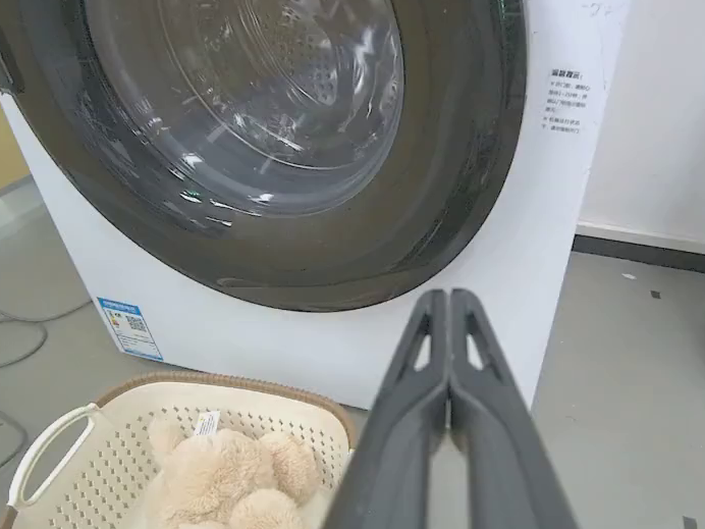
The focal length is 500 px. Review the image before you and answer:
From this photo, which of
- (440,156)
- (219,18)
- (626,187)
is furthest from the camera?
(626,187)

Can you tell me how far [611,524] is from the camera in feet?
1.80

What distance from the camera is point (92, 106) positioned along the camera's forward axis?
53.2cm

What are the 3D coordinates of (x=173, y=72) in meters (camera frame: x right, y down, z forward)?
(-0.173, -0.190, 0.533)

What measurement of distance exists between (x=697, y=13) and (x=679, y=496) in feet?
2.30

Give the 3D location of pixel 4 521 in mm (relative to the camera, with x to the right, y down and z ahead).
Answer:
(-302, 225, 476)

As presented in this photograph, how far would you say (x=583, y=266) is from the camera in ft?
3.10

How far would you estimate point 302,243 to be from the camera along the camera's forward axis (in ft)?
1.68

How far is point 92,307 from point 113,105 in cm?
53.2

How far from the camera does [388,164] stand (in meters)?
0.43

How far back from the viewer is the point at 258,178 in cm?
56.2

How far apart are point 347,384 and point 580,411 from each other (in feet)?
1.11

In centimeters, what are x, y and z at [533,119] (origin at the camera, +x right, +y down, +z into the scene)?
(14.1, -11.4, 37.5)

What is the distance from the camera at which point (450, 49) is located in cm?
34.8

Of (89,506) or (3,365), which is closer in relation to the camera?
(89,506)

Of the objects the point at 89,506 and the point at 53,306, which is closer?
the point at 89,506

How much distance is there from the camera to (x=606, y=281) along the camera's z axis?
2.960ft

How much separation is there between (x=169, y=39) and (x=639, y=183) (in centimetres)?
78.0

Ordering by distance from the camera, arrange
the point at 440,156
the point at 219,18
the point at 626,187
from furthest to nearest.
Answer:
the point at 626,187
the point at 219,18
the point at 440,156

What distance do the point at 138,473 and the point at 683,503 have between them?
0.66m

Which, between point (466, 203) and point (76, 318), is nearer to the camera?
point (466, 203)

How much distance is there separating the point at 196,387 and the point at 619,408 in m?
0.57

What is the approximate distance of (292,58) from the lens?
48.4cm
